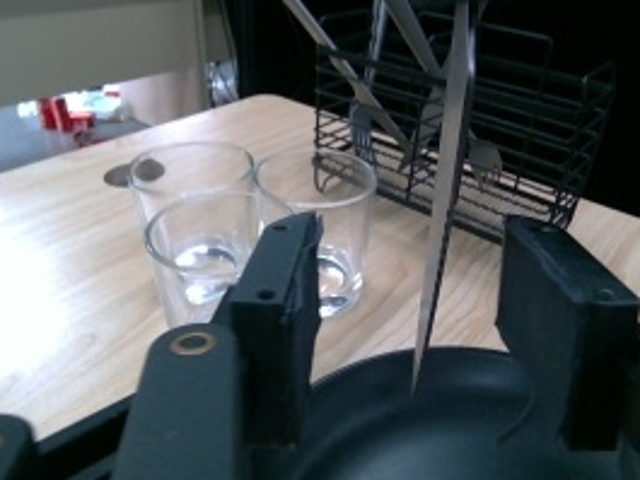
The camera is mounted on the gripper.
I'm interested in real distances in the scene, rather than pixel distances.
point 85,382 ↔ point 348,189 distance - 7.3 inches.
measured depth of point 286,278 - 3.3 inches.
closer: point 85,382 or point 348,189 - Point 85,382.
